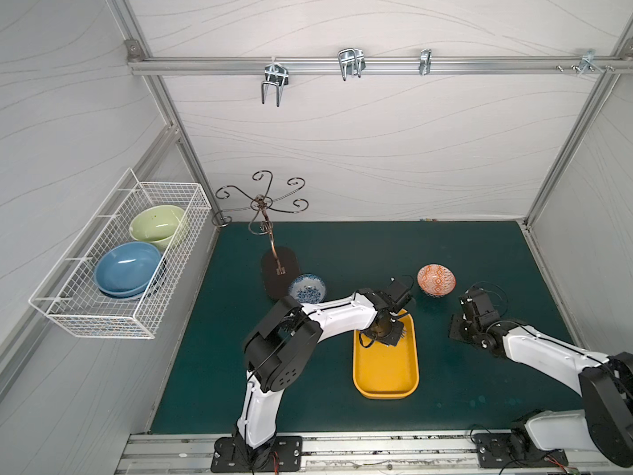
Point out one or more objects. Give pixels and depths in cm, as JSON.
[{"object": "black cable right base", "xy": [505, 461], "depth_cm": 74.0}, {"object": "red white patterned bowl", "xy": [436, 279], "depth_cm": 105.8}, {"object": "metal mug tree stand", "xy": [262, 204], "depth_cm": 83.9}]
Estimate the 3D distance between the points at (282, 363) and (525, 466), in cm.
62.2
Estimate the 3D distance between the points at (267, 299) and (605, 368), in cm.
86.6
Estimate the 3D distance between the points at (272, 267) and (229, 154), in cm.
38.9
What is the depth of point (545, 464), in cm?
73.7
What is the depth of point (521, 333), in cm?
62.5
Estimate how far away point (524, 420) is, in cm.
66.9
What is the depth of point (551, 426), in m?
0.589
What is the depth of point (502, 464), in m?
0.738
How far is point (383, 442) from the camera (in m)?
0.773
